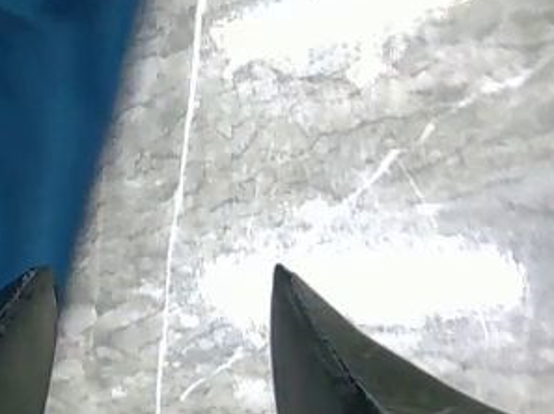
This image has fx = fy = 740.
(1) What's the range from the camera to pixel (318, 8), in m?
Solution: 0.252 m or so.
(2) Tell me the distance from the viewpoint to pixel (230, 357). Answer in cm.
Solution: The depth is 30.6 cm.
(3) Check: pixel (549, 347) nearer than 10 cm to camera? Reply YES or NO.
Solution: NO.
